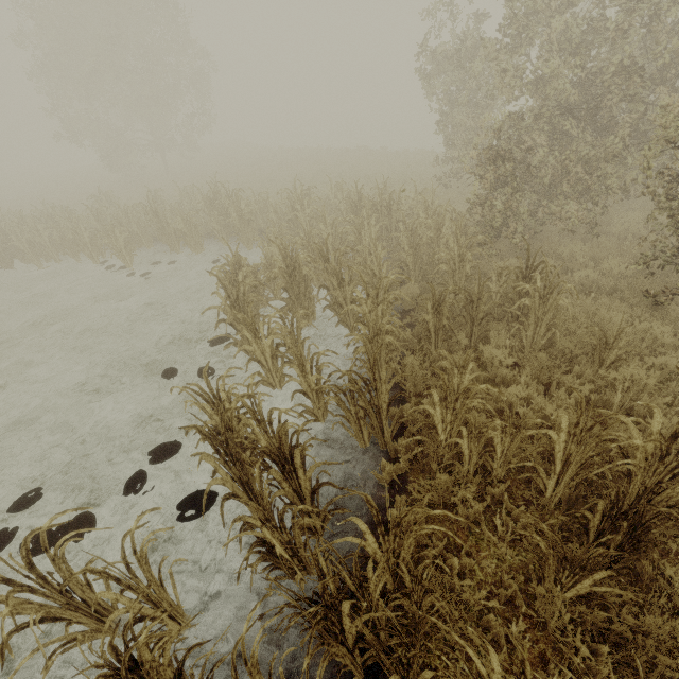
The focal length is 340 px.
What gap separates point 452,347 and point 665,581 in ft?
12.4

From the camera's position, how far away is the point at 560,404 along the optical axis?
467 centimetres

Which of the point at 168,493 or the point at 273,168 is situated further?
the point at 273,168

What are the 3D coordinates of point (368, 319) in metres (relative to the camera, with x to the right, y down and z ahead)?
(0.48, -0.32, 5.53)

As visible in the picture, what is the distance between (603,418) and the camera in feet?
10.0

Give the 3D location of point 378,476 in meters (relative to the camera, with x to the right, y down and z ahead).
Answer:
(0.50, 1.76, 4.35)

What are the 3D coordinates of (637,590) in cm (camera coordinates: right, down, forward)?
(280, 236, 319)

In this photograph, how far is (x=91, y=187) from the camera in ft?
90.4

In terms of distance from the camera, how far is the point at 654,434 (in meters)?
2.81

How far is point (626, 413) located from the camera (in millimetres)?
4754

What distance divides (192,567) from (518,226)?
8.96 metres

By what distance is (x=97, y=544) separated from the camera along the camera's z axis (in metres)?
4.52

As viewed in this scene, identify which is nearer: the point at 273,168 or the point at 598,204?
the point at 598,204

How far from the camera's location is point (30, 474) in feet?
18.4

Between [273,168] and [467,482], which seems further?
[273,168]

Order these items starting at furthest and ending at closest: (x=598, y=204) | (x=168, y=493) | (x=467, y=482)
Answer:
(x=598, y=204) > (x=168, y=493) > (x=467, y=482)

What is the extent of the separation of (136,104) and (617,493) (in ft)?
111

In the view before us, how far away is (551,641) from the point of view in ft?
9.79

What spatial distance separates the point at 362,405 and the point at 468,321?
2.70 m

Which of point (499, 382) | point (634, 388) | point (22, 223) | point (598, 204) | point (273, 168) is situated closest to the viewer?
point (634, 388)

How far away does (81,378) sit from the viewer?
7.57 meters
